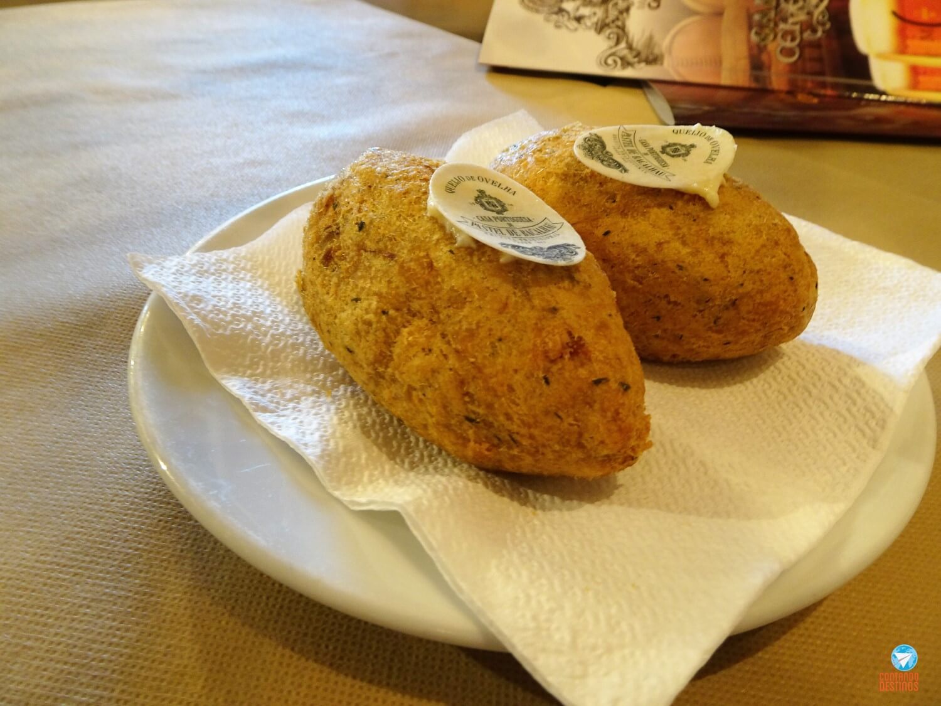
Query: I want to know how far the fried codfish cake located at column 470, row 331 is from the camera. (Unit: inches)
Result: 8.1 inches
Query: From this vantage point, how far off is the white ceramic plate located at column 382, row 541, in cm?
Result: 19.2 centimeters
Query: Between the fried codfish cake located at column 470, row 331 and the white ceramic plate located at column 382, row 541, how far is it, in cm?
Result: 4.9 centimeters
